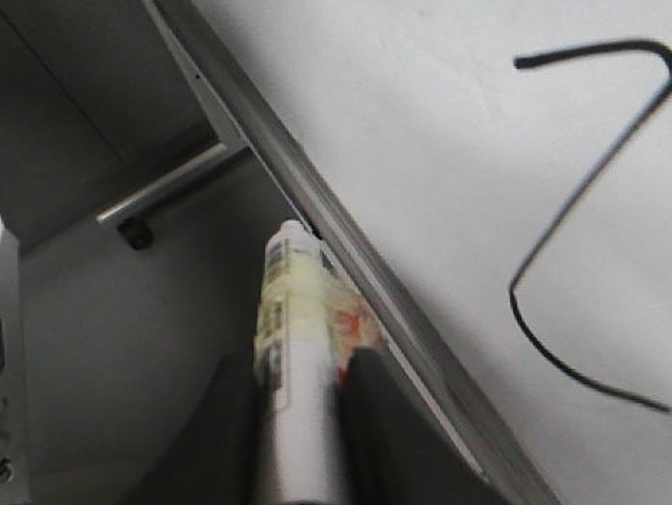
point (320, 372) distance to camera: 10.6 centimetres.
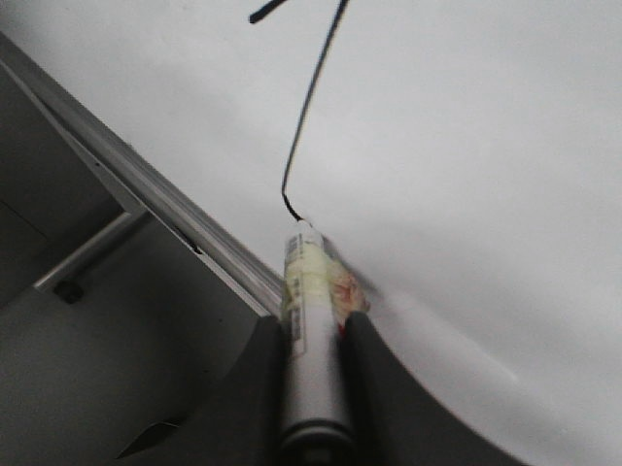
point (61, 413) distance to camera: 92.0 centimetres.
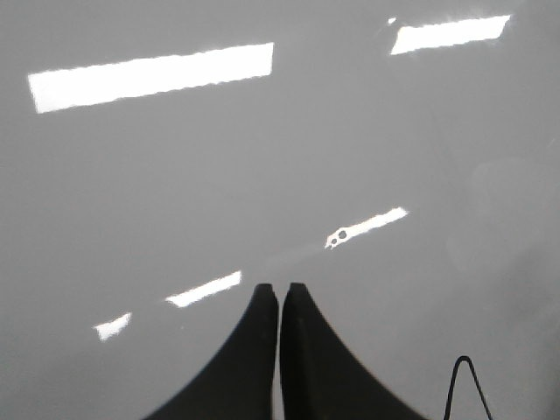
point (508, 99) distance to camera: 40.6 centimetres.
